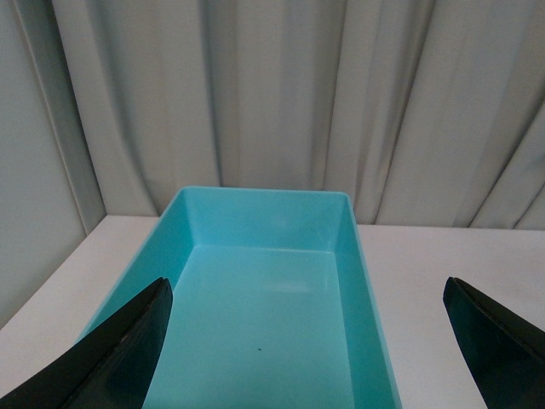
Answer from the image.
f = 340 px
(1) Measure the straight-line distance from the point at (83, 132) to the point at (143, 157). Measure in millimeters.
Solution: They're about 93 mm apart.
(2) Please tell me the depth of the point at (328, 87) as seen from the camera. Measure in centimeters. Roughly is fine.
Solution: The camera is 46 cm from the point at (328, 87).
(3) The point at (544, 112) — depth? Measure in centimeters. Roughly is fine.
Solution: It's roughly 45 cm from the lens.
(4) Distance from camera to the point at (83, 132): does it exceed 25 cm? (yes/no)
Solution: Yes
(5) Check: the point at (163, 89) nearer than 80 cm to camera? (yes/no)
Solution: Yes
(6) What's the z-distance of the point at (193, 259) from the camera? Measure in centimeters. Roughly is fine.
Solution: Estimated at 50 cm.
